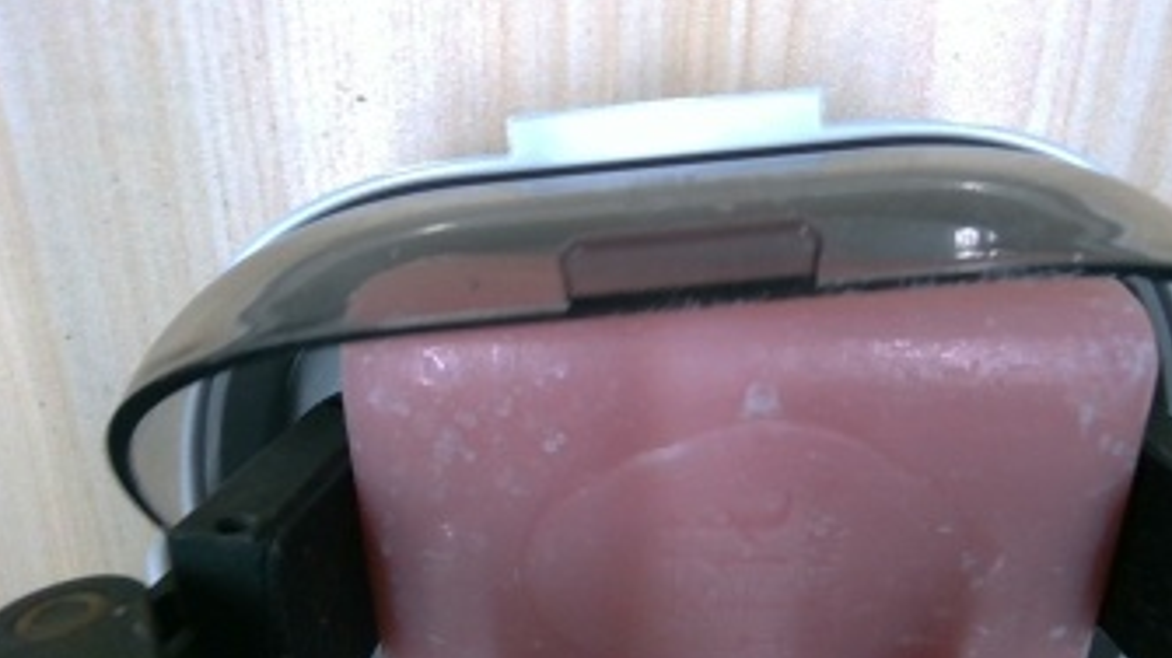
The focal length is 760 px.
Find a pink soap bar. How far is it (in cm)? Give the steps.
Position in the image: (739, 519)
Edges: (371, 558), (1124, 500)
Size in the image = sqrt((1124 - 371)^2 + (558 - 500)^2) = 755 px
Actual size: about 7.6 cm
Depth = focal length * actual size / size in the image = 760 * 7.6 / 755 = 7.7 cm
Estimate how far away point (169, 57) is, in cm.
11.7
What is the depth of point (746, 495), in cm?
7.2
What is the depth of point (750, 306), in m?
0.068
